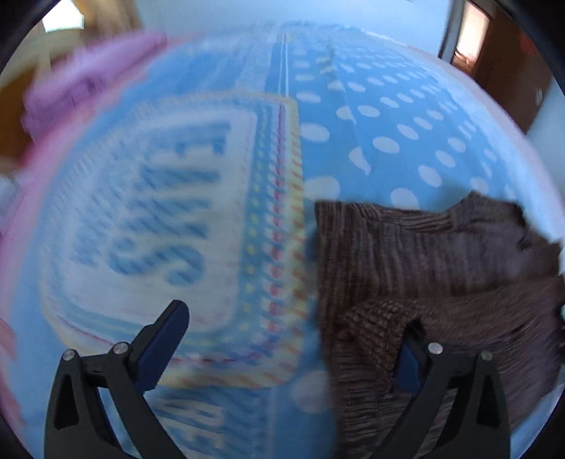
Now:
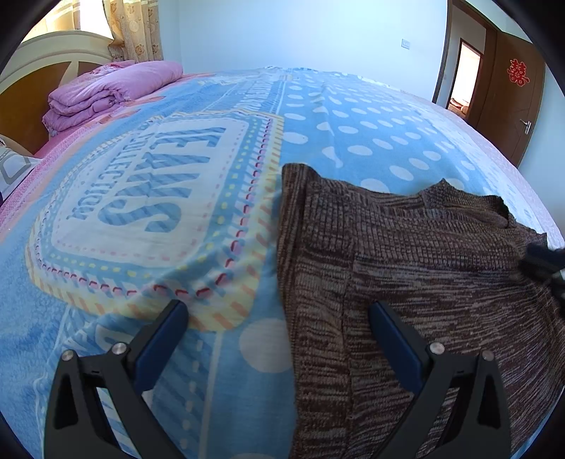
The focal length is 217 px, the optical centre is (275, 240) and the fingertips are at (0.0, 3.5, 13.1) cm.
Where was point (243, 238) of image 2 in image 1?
[282, 298]
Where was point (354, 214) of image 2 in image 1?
[389, 251]
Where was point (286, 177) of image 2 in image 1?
[322, 220]
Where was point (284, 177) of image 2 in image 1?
[319, 220]
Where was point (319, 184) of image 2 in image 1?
[357, 225]
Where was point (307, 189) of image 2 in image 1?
[347, 236]
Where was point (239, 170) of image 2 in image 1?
[259, 193]
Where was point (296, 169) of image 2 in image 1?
[332, 211]
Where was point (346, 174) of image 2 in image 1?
[376, 184]
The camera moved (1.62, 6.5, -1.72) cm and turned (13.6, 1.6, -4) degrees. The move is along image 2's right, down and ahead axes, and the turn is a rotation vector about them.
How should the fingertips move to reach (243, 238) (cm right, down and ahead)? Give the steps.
Same point in image 1: (282, 298)
Lens distortion: small
With the camera's turn undone = (282, 298) rotated by (-13.6, -1.6, 4) degrees = (270, 358)
Shift in y = 358 - 238 = 120 px
Pixels from centre = 358 - 240 = 118 px
Depth = (focal length · move down - pixels from centre · move ahead) / shift = (217 · 6.5 - 118 · (-1.72)) / 120 = (1410.5 - (-202.96)) / 120 = 1613.46 / 120 = 13.4 cm
Right of the camera = (x - centre x) · depth / focal length = (243 - 275) · 13.4 / 217 = -2.0 cm
Down from the camera = (y - centre y) · depth / focal length = (238 - 240) · 13.4 / 217 = -0.1 cm
Offset = (right, down, depth) - fingertips = (-2.0, -0.1, 13.4) - (0.0, 3.5, 13.1) = (-2.0, -3.6, 0.3) cm
Between the fingers? no
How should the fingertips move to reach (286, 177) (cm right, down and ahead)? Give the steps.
Same point in image 1: (322, 220)
Lens distortion: small
With the camera's turn undone = (322, 220) rotated by (-13.6, -1.6, 4) degrees = (315, 275)
Shift in y = 275 - 177 = 98 px
Pixels from centre = 275 - 240 = 35 px
Depth = (focal length · move down - pixels from centre · move ahead) / shift = (217 · 6.5 - 35 · (-1.72)) / 98 = (1410.5 - (-60.2)) / 98 = 1470.7 / 98 = 15.0 cm
Right of the camera ≈ 0.8 cm
Down from the camera ≈ -4.6 cm
Offset = (right, down, depth) - fingertips = (0.8, -4.6, 15.0) - (0.0, 3.5, 13.1) = (0.8, -8.1, 1.9) cm
Between the fingers? no
